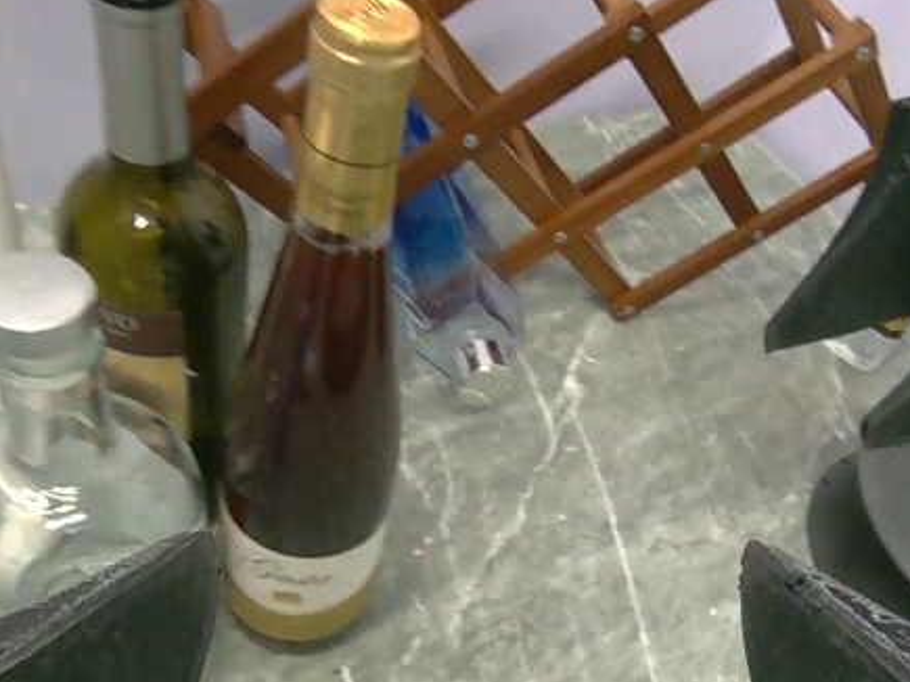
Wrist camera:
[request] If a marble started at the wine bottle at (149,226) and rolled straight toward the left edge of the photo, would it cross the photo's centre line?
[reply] no
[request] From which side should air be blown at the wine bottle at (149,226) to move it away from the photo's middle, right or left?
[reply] right
